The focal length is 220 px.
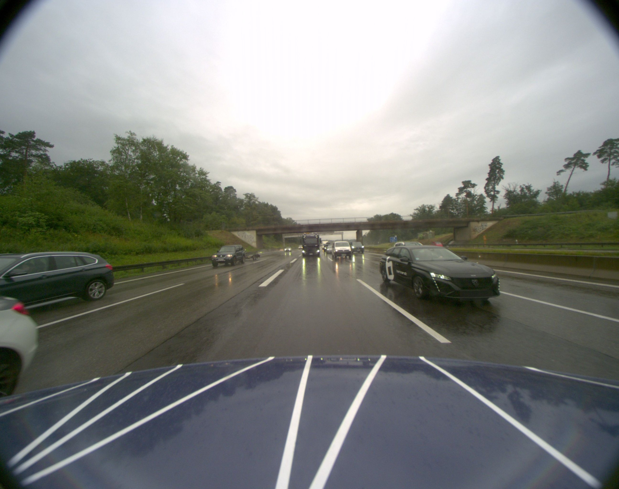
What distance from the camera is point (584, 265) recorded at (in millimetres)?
8266

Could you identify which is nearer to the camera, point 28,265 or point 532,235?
point 28,265

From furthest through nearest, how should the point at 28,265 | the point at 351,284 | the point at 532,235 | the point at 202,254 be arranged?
the point at 532,235
the point at 202,254
the point at 351,284
the point at 28,265

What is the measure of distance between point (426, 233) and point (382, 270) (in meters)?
77.3

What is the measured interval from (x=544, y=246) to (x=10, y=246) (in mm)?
52559

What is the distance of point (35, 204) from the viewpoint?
46.9 ft

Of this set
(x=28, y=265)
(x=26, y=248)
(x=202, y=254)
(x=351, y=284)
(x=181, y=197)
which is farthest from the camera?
(x=181, y=197)

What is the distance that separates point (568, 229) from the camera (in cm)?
3168

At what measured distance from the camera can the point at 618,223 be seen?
26975 millimetres

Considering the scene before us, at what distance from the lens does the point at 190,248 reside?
25.4 m

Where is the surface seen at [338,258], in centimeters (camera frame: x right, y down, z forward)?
(347, 141, 2699)

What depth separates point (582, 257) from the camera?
857 cm

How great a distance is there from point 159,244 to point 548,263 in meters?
29.0

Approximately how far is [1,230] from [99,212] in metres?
8.71

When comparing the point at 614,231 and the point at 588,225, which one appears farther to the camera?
the point at 588,225

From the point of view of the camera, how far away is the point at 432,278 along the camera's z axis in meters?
5.77

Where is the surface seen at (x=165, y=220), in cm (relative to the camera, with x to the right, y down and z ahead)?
(-2014, -371, 3008)

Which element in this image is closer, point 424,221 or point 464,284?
point 464,284

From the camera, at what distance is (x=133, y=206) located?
76.5 ft

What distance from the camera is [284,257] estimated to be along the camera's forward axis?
29.5m

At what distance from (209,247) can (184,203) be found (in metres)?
6.61

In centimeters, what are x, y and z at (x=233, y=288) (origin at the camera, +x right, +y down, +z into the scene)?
(-318, 170, 893)

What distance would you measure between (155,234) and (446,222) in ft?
179
